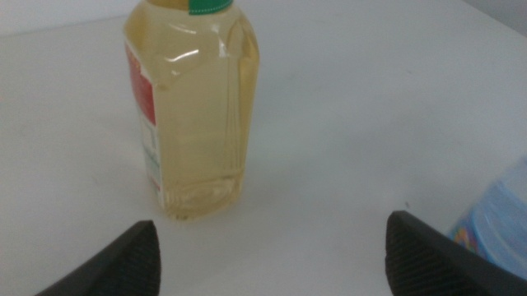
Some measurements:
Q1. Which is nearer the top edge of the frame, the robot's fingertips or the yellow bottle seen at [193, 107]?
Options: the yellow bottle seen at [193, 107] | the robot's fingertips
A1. the yellow bottle seen at [193, 107]

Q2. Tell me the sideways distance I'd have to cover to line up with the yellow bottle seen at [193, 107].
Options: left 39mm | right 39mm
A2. left 39mm

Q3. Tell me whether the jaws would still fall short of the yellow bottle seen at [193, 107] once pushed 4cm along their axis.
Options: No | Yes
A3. Yes

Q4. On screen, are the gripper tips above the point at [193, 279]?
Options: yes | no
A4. yes

